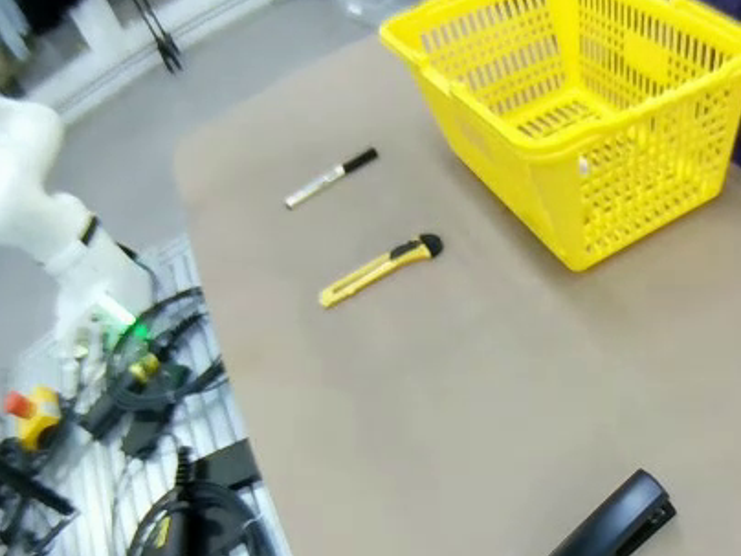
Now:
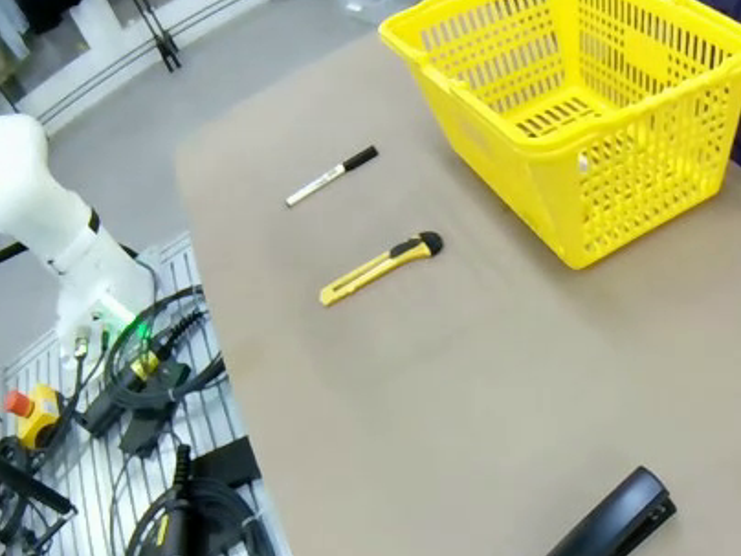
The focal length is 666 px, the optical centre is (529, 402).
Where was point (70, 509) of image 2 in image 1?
[72, 510]
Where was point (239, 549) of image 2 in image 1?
[240, 551]
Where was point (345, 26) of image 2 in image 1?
[346, 28]
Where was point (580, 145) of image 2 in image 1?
[580, 148]
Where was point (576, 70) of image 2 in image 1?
[576, 72]
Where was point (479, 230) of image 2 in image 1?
[480, 232]
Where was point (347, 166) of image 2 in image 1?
[347, 168]
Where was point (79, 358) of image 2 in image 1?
[79, 360]
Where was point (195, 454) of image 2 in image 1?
[196, 455]
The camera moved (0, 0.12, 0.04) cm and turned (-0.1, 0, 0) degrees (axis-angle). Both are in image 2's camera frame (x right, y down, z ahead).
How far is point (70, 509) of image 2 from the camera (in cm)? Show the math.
Match in image 1: (72, 510)
Lens distortion: too large to triangulate
Estimated depth ≈ 69.5 cm
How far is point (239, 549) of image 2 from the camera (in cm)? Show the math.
Match in image 1: (240, 551)
Lens distortion: too large to triangulate
Estimated depth ≈ 72.0 cm
